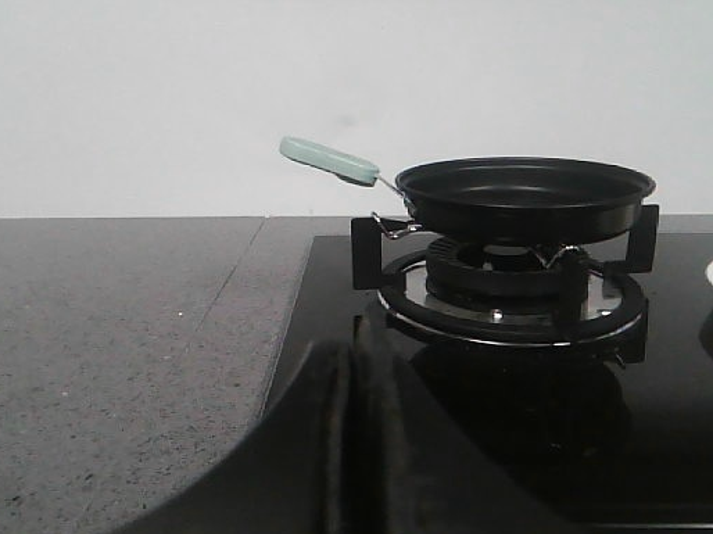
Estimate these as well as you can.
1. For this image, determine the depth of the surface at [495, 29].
Maybe 673 mm.
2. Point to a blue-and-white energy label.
I don't see the blue-and-white energy label anywhere in the frame.
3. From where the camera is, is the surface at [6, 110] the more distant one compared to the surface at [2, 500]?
Yes.
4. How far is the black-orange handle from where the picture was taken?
I don't see a black-orange handle.
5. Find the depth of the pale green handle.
394 mm or so.
